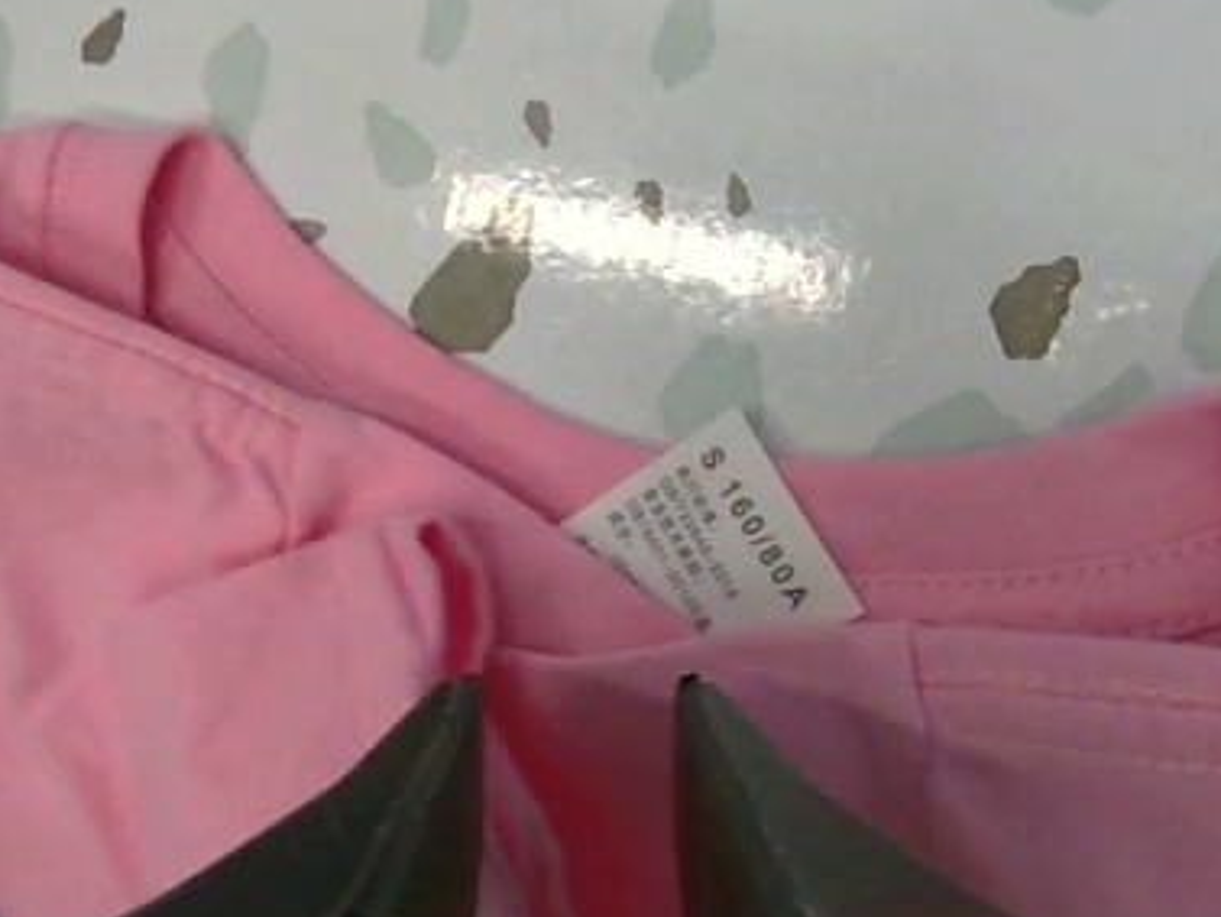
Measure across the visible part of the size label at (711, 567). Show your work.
Real size ~ 2.2 cm
Endpoints: (663, 601), (799, 507)
Size in the image = sqrt((799 - 663)**2 + (601 - 507)**2) = 165 px
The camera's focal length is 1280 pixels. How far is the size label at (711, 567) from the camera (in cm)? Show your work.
Depth = focal length * real size / size in the image = 1280 * 2.2 / 165 = 17.1 cm
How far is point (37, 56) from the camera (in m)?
0.201
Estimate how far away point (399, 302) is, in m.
0.180
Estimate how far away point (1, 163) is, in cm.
19.6
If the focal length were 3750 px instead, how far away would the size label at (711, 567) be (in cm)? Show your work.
Depth = focal length * real size / size in the image = 3750 * 2.2 / 165 = 50.0 cm
